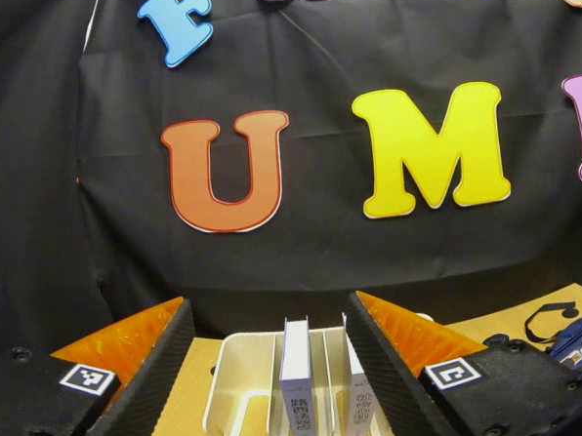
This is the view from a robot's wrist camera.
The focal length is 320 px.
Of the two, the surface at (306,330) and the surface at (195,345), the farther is the surface at (195,345).
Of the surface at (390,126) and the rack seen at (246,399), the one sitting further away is the surface at (390,126).
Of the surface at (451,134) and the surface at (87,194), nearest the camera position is the surface at (451,134).
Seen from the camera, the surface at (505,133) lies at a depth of 520 mm.
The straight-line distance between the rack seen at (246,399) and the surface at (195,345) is 245 mm.
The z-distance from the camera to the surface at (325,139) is 593 mm.
